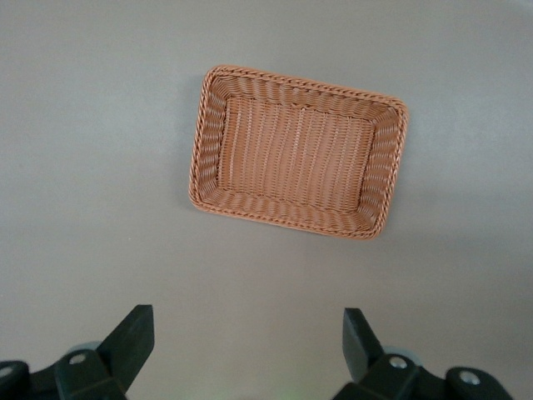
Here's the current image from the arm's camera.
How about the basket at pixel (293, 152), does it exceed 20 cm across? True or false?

true

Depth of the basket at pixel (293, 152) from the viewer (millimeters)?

about 601 mm

